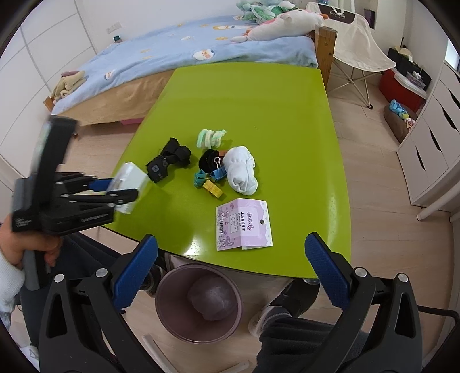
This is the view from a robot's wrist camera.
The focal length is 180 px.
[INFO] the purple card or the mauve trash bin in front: The purple card
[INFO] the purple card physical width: 0.07 metres
